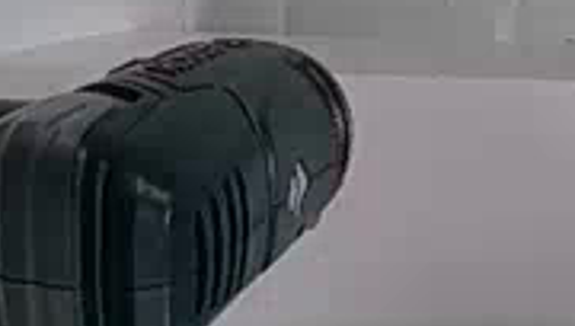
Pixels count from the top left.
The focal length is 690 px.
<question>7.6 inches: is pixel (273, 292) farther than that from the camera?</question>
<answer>Yes</answer>
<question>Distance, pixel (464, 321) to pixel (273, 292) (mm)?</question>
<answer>86 millimetres</answer>
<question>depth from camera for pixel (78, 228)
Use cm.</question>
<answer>9.5 centimetres</answer>
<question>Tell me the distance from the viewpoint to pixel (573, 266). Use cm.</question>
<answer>29.9 centimetres</answer>
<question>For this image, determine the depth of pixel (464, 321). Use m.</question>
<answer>0.308 metres</answer>
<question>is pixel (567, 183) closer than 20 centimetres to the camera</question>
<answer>No</answer>
